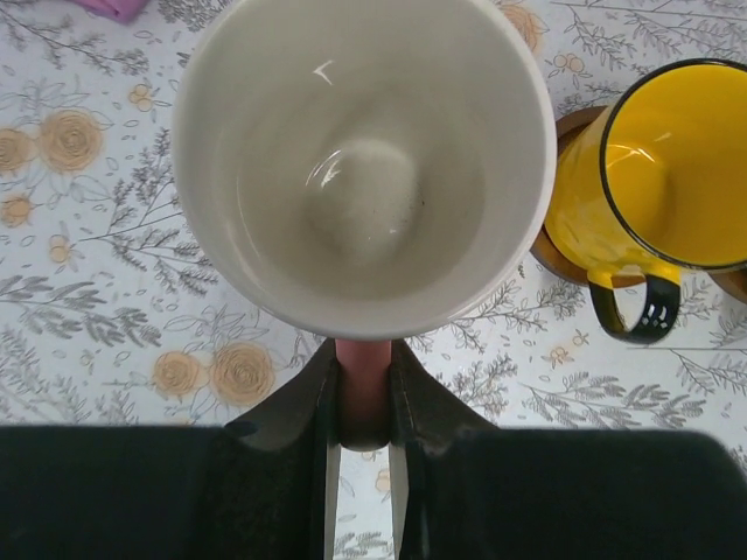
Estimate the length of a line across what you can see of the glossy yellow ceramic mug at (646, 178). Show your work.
Real span ≈ 11.1 cm
Endpoints: (646, 77), (646, 342)
Span in the image = 342 − 77 = 265 px
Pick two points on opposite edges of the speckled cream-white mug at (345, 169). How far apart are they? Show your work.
Real span ≈ 7.8 cm
Endpoints: (175, 169), (553, 169)
Span in the image = 553 − 175 = 378 px
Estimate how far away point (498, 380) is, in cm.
27.2
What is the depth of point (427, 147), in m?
0.129
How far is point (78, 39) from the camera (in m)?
0.281
